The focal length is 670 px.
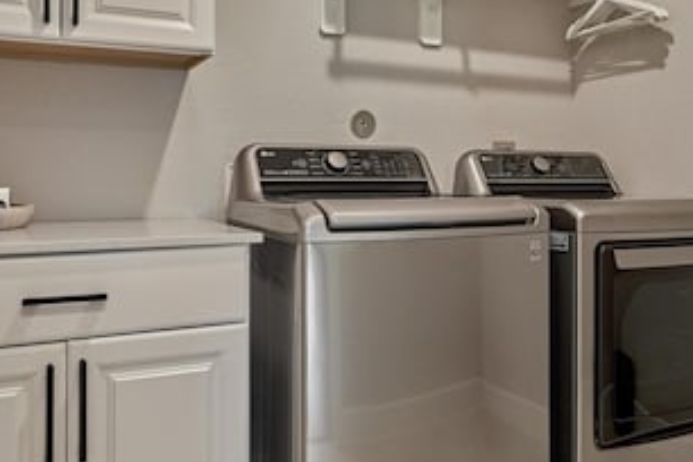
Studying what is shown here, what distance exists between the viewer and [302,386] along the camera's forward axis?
60.0 inches

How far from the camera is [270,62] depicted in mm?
2209

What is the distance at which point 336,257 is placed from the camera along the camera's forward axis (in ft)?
5.01

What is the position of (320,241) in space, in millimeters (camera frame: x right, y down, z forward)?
(-55, 18, 1512)

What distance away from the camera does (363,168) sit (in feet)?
7.07

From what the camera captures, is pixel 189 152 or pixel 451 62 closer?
pixel 189 152

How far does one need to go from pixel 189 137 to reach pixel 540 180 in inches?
47.9

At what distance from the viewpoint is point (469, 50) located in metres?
2.54

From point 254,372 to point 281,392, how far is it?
0.85 ft

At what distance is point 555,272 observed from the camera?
187 centimetres

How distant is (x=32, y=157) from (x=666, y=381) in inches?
75.1

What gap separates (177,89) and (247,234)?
0.70 m

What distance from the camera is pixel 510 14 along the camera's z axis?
261 centimetres

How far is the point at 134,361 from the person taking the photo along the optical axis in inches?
59.6

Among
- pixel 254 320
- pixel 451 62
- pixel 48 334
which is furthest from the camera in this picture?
pixel 451 62

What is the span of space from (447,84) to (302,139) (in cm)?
63

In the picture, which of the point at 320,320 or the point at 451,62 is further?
the point at 451,62

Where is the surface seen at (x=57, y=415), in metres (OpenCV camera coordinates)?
(-0.59, 0.37, 1.46)

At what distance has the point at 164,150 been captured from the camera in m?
2.08

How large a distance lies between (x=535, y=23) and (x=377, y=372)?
1.74 metres

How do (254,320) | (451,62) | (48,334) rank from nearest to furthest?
(48,334) < (254,320) < (451,62)

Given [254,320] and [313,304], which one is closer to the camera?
[313,304]

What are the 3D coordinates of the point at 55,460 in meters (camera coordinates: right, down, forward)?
(-0.60, 0.47, 1.46)
